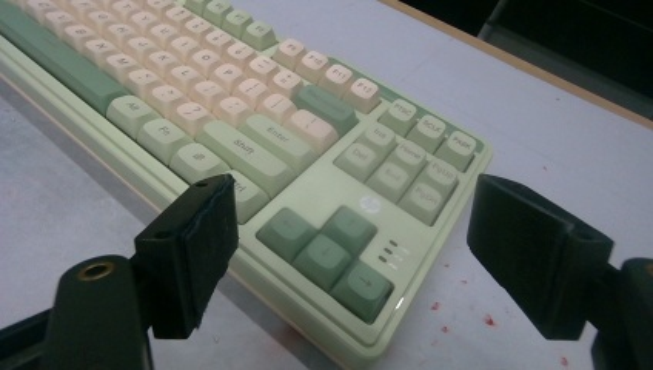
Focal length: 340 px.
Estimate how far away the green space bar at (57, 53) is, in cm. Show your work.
True span ≈ 1.7 cm
Opposite edges: (46, 68), (65, 44)
Span in pixels = sqrt((65 - 46)^2 + (68 - 44)^2) = 31 px
Depth = focal length * true span / span in pixels = 340 * 1.7 / 31 = 18.6 cm
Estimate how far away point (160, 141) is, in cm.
15.2
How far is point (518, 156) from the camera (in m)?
0.26
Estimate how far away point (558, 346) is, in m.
0.16
